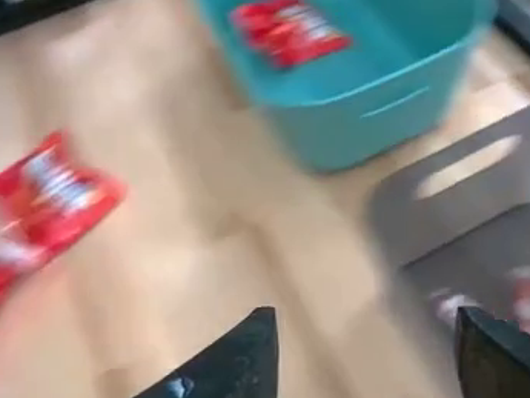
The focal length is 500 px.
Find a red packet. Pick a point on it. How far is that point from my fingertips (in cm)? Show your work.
Where the fingertips would meet: pixel (380, 335), depth ≈ 10.9 cm
Red packet: pixel (56, 197), depth ≈ 32.7 cm
Ahead = object depth - fingertip depth = 32.7 - 10.9 = 21.8 cm
Right of the fingertips ≈ -19.1 cm
Down from the fingertips ≈ -5.3 cm
Straight-line distance = √(ahead² + right² + down²) = √(21.8² + (-19.1)² + (-5.3)²) = 29.5 cm
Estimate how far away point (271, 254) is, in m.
0.309
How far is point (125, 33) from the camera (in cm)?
42.6
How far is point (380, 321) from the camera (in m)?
0.281
